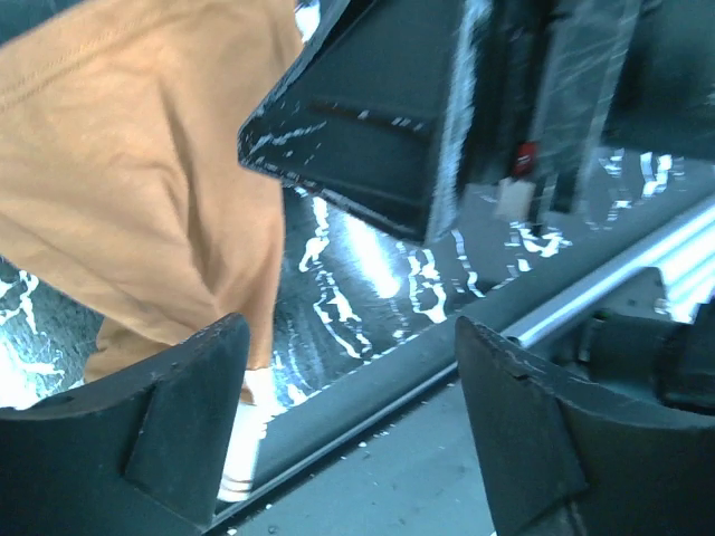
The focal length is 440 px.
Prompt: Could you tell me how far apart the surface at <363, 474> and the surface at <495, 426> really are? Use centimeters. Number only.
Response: 18.1

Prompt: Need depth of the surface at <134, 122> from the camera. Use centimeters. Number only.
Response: 19.4

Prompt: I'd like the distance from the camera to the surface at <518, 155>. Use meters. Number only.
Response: 0.099

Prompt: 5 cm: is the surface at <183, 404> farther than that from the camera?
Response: Yes.

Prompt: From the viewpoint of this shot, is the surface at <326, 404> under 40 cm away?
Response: Yes.

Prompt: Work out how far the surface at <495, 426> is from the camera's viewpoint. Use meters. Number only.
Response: 0.108

